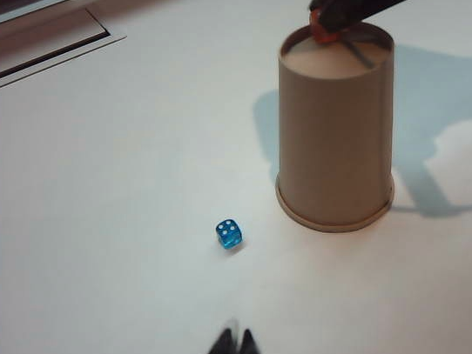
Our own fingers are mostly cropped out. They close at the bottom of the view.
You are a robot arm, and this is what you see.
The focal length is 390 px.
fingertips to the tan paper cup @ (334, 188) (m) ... 0.125
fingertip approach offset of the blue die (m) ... 0.114
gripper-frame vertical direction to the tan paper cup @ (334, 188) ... down
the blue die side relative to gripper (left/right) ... left
